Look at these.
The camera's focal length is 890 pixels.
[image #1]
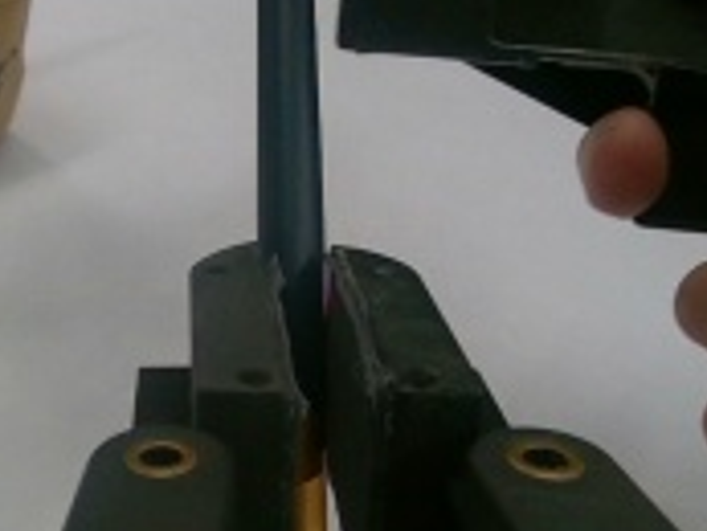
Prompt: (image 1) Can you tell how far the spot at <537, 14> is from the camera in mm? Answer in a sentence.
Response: It's about 124 millimeters away.

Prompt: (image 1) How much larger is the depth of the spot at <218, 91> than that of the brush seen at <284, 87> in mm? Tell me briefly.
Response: Just about 260 millimeters.

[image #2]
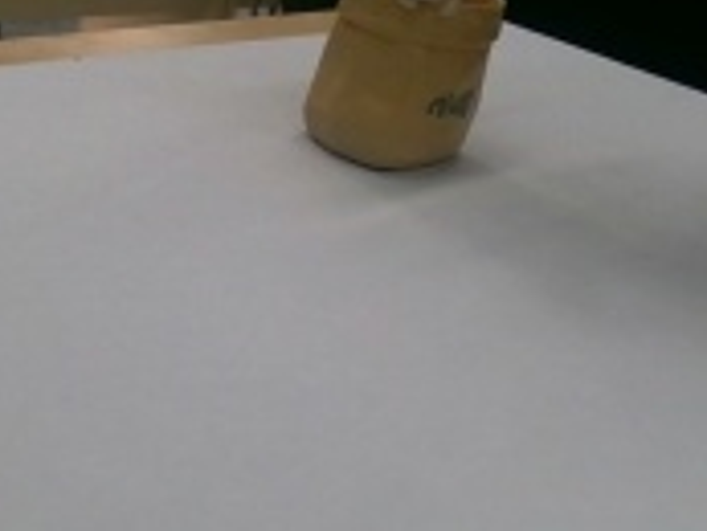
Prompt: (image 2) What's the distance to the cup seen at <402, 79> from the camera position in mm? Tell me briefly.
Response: Somewhere near 403 millimeters.

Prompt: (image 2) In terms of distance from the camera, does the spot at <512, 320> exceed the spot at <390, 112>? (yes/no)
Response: No

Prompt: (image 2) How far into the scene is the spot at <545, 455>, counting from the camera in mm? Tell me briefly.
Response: 260 millimeters, roughly.

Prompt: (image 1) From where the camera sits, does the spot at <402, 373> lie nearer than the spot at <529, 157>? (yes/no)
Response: Yes

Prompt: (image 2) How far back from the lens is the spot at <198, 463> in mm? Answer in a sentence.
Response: It's 222 millimeters away.

